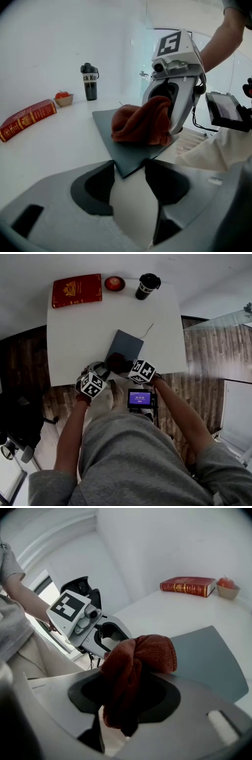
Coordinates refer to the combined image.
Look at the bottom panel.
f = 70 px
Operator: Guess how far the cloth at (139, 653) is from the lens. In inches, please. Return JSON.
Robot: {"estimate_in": 3.9}
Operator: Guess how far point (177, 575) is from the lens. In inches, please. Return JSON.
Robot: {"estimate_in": 14.5}
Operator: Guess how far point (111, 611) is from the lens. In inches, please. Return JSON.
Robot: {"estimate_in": 54.9}
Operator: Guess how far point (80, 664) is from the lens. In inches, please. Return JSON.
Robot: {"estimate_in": 60.3}
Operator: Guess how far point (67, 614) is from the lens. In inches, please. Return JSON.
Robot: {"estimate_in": 4.6}
